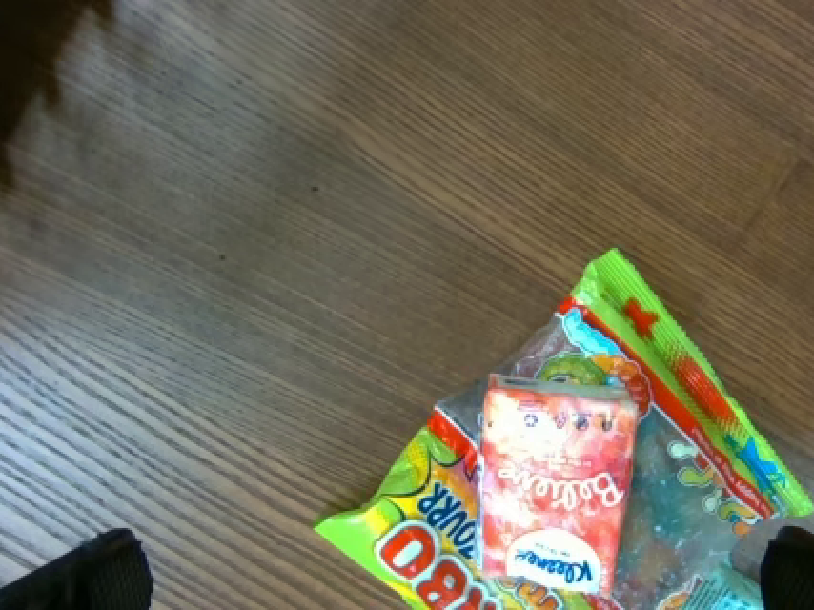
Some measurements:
For the fingers to line up with the pink packet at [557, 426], the hand should shift 0.034m right.
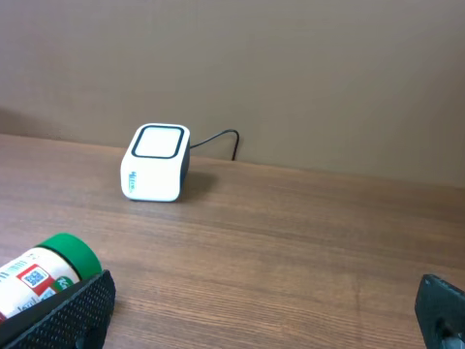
For the fingers to line up with the green lid, the hand should shift 0.184m left.
